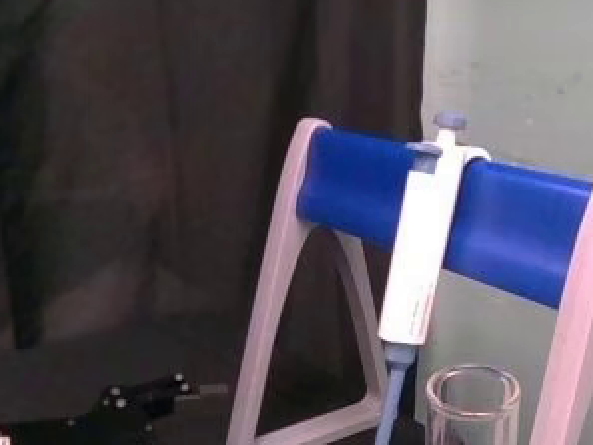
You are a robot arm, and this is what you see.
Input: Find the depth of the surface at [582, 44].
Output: 82.2 cm
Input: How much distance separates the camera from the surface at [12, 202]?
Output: 83.8 cm
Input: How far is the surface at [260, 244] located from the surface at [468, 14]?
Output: 37.8 cm
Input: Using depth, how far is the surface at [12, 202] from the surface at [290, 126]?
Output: 31.8 cm
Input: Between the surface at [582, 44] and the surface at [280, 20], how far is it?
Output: 34.1 cm
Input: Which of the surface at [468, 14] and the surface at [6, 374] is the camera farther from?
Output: The surface at [468, 14]
